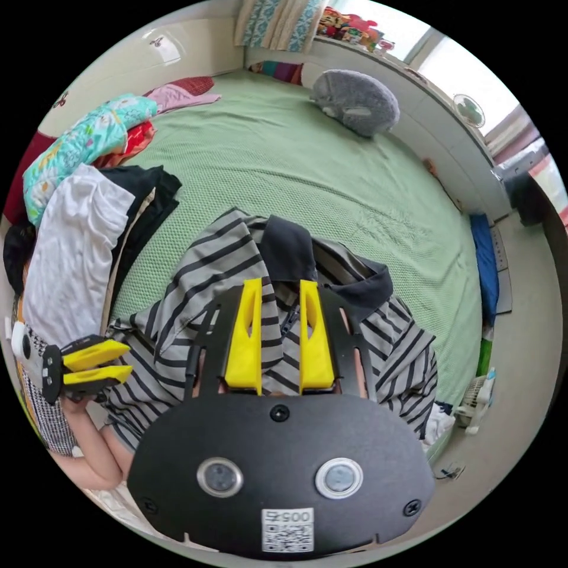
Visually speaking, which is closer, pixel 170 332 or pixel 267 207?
pixel 170 332

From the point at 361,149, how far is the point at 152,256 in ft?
2.365

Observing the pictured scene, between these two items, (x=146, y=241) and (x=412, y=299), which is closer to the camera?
(x=146, y=241)

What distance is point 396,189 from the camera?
0.428 metres

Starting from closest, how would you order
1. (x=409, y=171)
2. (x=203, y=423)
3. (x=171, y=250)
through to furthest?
(x=203, y=423) → (x=171, y=250) → (x=409, y=171)

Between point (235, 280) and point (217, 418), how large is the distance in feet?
0.686

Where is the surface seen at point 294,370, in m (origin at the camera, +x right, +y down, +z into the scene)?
(0.013, 0.129, 0.243)

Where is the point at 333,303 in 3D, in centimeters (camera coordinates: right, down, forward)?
(2.8, 0.9, 9.6)

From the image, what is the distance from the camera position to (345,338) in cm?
7.6

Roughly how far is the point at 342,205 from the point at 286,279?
9.32 inches

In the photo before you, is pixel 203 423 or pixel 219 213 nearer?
pixel 203 423

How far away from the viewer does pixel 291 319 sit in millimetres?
256

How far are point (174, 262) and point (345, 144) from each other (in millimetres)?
643

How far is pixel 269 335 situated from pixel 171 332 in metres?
0.151

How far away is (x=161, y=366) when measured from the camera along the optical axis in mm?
204

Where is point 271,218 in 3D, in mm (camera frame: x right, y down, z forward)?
(-22, -108, 240)

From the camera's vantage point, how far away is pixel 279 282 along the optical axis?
0.831ft

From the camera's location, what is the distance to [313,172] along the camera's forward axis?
345 mm

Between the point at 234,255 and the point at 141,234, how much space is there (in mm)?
168

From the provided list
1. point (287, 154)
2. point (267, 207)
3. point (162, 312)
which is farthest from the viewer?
point (287, 154)

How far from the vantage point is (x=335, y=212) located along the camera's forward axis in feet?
1.068

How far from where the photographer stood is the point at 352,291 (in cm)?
27.4

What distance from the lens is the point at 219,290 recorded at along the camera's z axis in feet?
0.760
